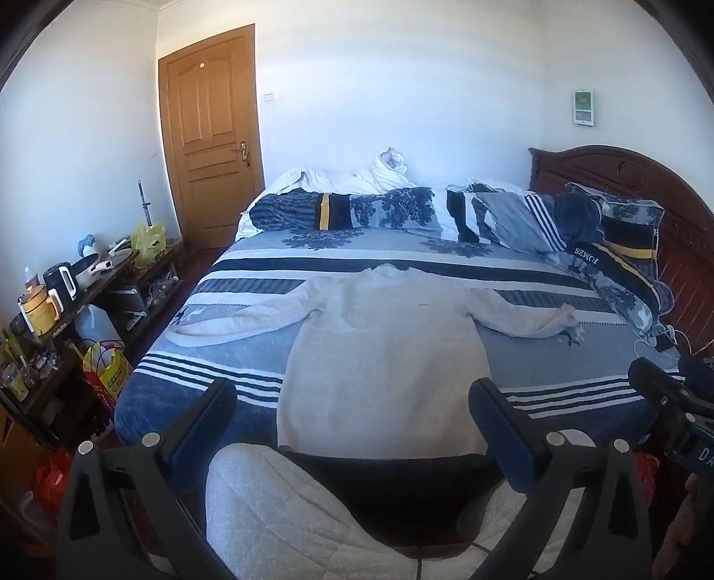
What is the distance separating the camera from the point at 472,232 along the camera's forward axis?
1159mm

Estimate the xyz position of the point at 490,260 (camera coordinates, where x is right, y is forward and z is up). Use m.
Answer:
(0.560, 1.016, 0.162)

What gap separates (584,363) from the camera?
0.539m

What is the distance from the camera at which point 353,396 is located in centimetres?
52.4

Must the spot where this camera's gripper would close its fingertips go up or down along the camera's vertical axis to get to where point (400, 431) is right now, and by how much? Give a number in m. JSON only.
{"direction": "down", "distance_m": 0.208}

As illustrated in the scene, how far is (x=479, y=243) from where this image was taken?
45.12 inches

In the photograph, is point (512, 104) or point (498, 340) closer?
point (498, 340)

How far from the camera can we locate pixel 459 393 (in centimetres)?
51.8

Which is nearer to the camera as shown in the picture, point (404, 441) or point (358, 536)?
point (358, 536)

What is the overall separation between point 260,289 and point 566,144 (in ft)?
7.696

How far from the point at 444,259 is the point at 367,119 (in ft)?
4.935

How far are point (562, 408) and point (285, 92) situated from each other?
2482mm

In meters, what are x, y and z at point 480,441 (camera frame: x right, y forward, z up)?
(0.240, 0.432, -0.266)

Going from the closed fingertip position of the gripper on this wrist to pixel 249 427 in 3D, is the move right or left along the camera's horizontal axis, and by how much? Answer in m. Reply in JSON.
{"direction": "left", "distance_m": 0.198}

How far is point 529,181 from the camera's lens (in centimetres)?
194.2

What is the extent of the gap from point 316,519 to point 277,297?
0.662 m

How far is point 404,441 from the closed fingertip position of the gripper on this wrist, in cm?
40.3

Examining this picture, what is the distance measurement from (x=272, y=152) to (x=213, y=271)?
146.9cm

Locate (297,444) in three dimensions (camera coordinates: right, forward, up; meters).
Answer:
(-0.100, 0.441, -0.260)

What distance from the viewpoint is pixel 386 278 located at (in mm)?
867

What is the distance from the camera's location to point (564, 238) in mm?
905

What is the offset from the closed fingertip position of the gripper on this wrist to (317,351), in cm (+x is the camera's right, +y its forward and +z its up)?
(-8.1, 50.0, -8.4)

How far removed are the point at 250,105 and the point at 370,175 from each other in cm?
132.2

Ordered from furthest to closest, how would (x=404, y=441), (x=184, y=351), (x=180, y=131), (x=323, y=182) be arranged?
(x=180, y=131)
(x=323, y=182)
(x=184, y=351)
(x=404, y=441)

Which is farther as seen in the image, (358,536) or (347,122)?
(347,122)

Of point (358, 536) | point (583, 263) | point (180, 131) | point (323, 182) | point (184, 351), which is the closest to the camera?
point (358, 536)

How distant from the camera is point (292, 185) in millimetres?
1550
